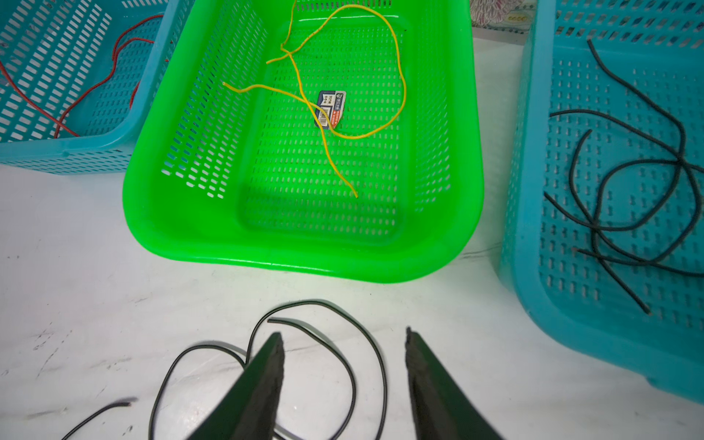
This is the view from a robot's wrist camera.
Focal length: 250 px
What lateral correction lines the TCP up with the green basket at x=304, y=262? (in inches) Estimate: 1.0 inches to the left.
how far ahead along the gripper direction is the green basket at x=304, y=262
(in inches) 2.5 inches more.
